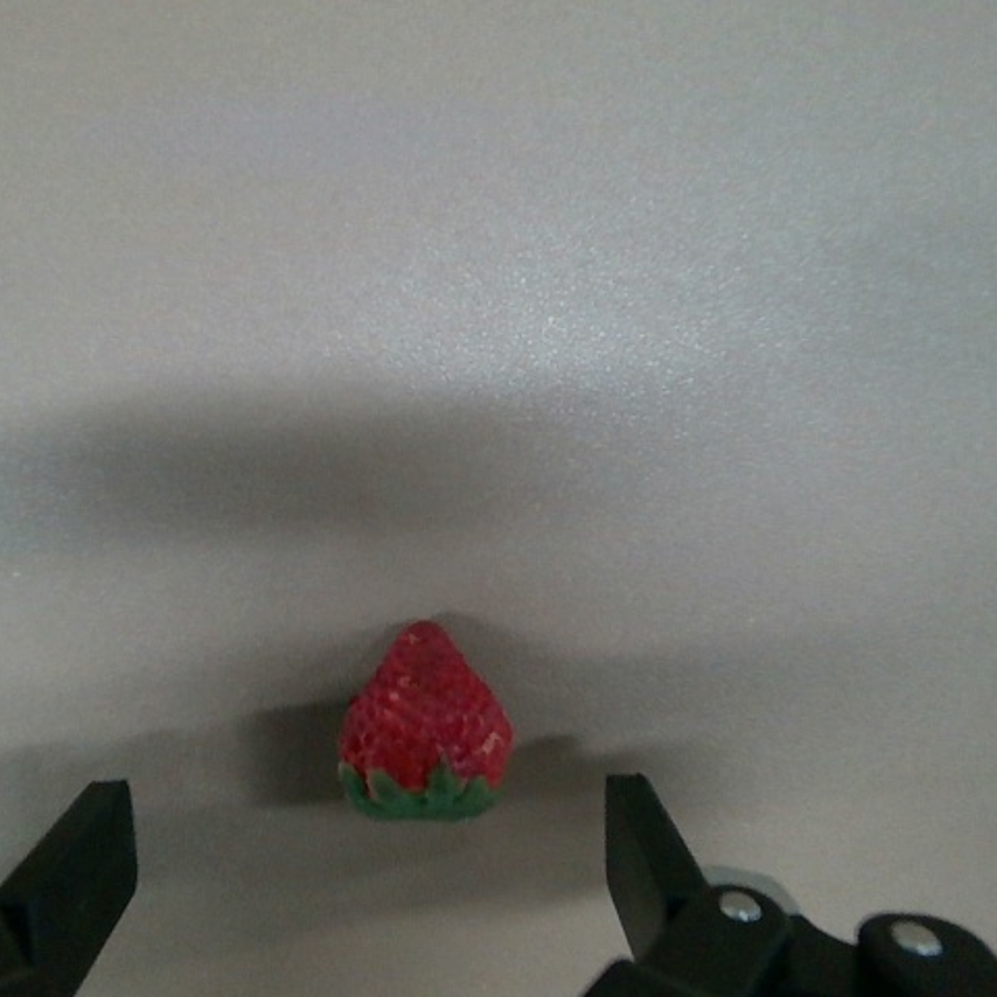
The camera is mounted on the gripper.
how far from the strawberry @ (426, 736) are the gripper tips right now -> About 3.1 centimeters
